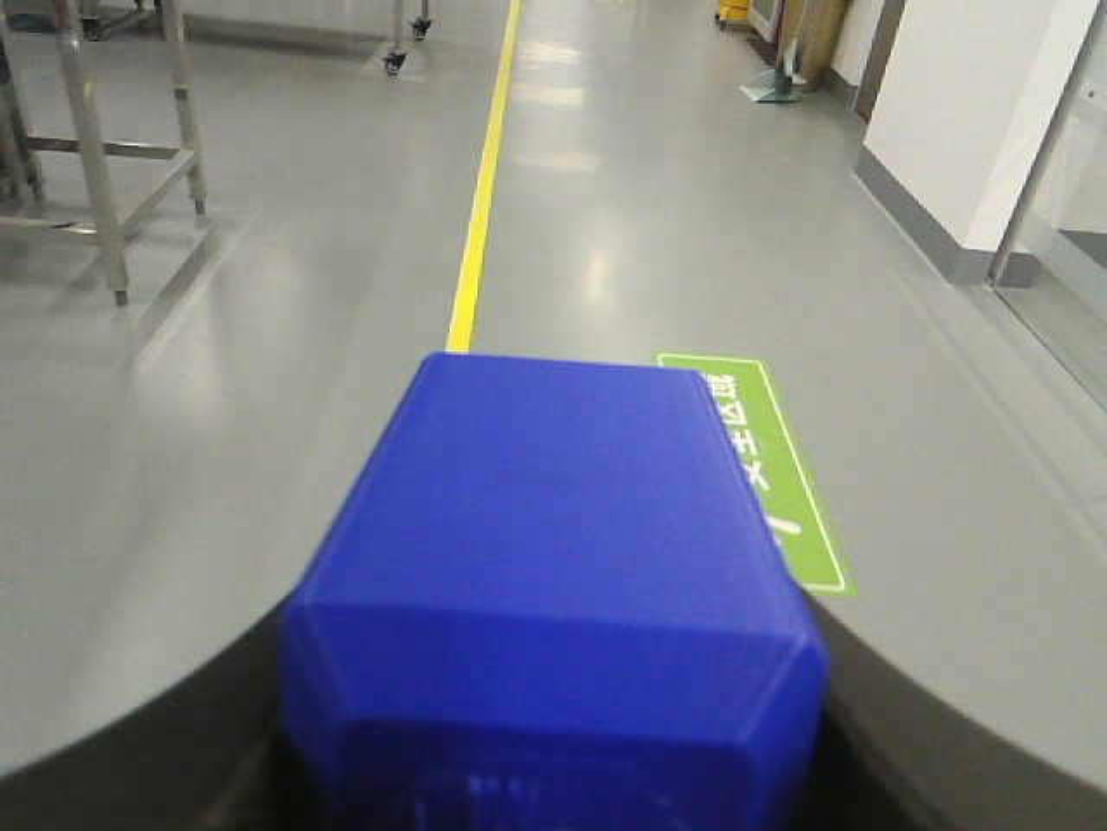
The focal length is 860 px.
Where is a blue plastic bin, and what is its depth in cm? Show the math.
Position in the image: (547, 631)
Opposite edges: (294, 592), (799, 592)
Size in pixels = 799 - 294 = 505 px
Actual size ≈ 4.7 cm
Depth = focal length · actual size / size in pixels = 860 · 4.7 / 505 = 8.0 cm
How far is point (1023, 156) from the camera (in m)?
2.440
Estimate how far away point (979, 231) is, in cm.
257.0
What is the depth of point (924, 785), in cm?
6.9
